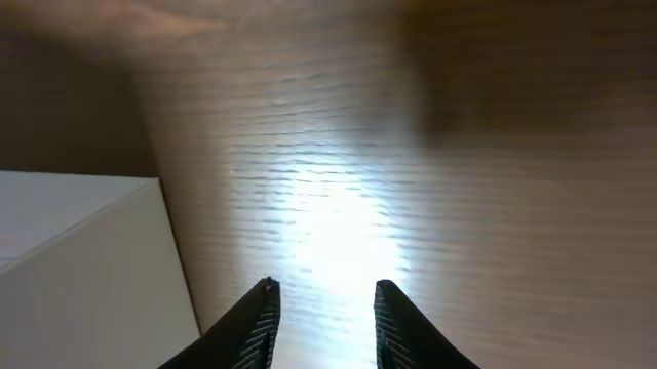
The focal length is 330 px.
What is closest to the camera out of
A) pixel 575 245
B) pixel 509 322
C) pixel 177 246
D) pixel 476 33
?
pixel 476 33

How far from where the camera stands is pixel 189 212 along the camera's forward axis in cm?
16.3

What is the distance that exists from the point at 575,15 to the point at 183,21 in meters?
0.132

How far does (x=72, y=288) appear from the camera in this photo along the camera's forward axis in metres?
0.117

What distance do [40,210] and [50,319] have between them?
1.79 inches

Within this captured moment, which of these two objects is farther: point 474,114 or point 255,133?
point 255,133

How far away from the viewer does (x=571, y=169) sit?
4.60 inches

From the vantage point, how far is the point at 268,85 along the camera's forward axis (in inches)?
5.07

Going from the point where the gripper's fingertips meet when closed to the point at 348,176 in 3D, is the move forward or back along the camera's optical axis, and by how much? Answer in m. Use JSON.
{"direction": "forward", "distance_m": 0.042}

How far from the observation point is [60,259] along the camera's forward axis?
0.112 metres

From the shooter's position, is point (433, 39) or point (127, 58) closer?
point (433, 39)

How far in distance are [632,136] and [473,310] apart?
90 mm

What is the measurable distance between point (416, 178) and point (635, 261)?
3.45 inches

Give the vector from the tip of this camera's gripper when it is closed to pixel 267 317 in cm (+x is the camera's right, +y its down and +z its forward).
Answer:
(-1.5, 0.1, -0.6)

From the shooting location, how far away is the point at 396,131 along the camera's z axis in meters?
0.125

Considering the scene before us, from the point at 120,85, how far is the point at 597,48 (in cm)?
17.7

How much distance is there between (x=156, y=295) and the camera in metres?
0.160

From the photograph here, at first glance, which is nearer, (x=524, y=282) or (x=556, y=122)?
(x=556, y=122)

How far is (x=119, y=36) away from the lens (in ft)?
0.439

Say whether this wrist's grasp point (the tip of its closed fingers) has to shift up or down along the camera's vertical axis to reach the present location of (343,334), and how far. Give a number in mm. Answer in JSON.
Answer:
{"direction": "down", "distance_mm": 44}

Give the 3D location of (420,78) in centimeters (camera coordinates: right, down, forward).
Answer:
(3.3, -3.7, 11.6)

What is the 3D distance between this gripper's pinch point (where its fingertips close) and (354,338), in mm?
92

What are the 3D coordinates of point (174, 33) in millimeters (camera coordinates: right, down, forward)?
(-59, -58, 128)

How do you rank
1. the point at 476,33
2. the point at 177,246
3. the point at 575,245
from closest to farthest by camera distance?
1. the point at 476,33
2. the point at 575,245
3. the point at 177,246

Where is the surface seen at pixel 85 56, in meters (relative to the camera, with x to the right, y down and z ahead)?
(-0.102, -0.054, 0.141)

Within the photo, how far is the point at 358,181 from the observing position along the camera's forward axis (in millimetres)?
137

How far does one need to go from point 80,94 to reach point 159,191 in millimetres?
55
